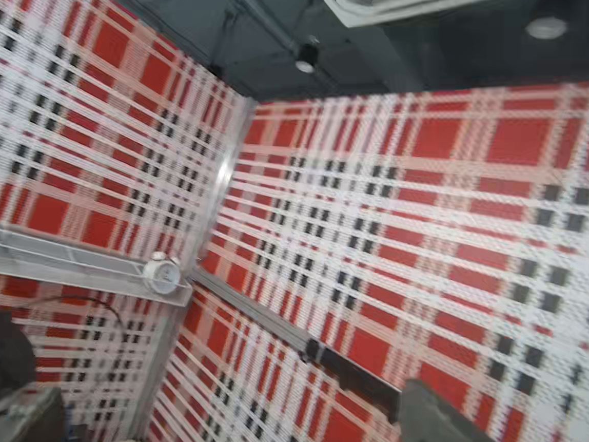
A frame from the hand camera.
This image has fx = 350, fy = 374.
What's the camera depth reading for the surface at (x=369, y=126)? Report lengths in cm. 74.5
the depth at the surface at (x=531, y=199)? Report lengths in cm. 56.7
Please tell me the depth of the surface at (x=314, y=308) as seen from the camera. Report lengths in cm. 71.6
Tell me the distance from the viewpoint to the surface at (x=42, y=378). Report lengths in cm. 72.0
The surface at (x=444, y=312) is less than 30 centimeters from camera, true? no
